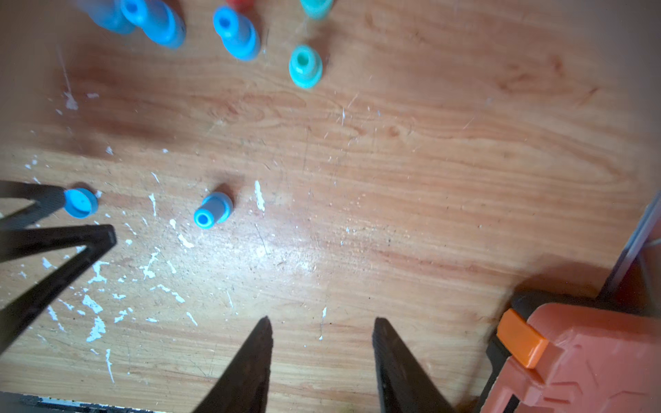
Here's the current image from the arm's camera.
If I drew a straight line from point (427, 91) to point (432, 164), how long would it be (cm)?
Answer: roughly 6.0 cm
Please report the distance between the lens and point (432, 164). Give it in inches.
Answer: roughly 8.4 in
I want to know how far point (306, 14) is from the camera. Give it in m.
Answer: roughly 0.182 m
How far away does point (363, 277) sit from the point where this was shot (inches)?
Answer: roughly 9.7 in
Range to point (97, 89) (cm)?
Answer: roughly 19.5 cm
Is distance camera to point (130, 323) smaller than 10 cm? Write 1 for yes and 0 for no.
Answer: 0
